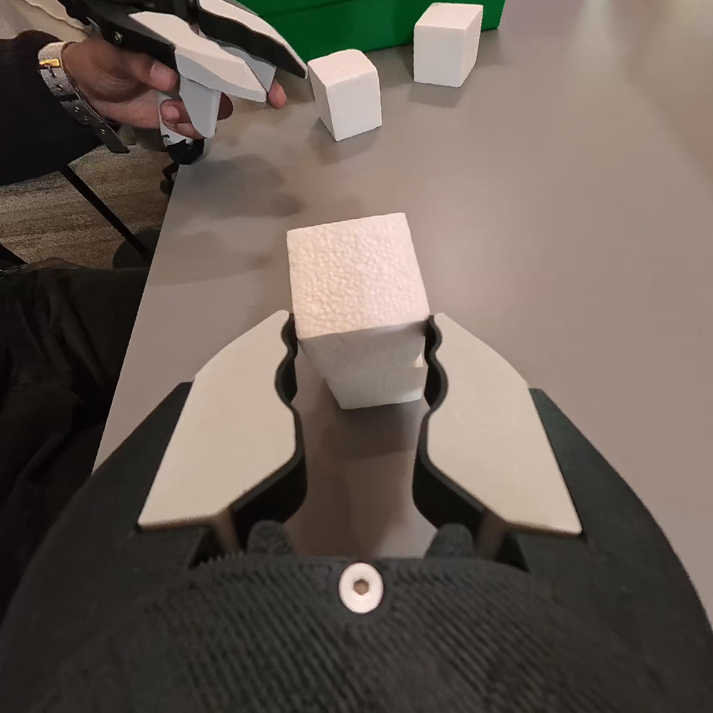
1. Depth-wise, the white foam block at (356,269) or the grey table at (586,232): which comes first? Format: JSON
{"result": "white foam block"}
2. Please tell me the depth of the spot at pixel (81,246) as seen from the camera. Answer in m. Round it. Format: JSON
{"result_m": 1.38}
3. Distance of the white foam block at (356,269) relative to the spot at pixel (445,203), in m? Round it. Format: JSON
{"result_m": 0.18}
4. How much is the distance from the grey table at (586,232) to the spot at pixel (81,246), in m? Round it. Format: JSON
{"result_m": 1.69}
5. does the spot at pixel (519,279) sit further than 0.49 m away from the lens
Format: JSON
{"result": false}
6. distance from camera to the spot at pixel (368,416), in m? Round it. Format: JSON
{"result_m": 0.21}
